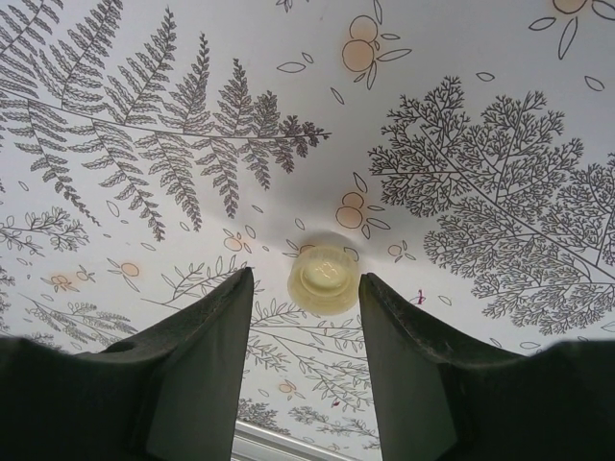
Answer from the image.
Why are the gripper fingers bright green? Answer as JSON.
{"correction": "The gripper fingers are not bright green; they are black."}
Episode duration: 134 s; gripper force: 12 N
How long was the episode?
134 seconds
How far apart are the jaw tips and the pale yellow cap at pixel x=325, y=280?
14 mm.
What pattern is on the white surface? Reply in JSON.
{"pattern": "fern-like leaves and branches with small orange circles"}
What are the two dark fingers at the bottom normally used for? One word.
Gripping
